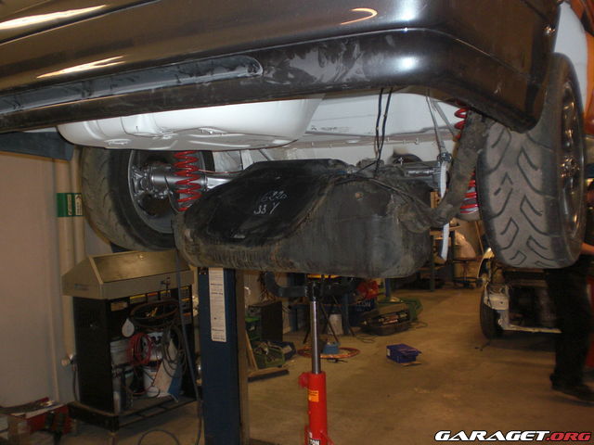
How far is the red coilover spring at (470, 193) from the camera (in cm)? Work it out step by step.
Edges: (462, 109), (470, 219)
Actual size ≈ 33.2 cm
Size in pixels = √((470 - 462)² + (219 - 109)²) = 110 px
Focal length ≈ 620 px
Distance = focal length × actual size / size in pixels = 620 × 33.2 / 110 = 187.1 cm
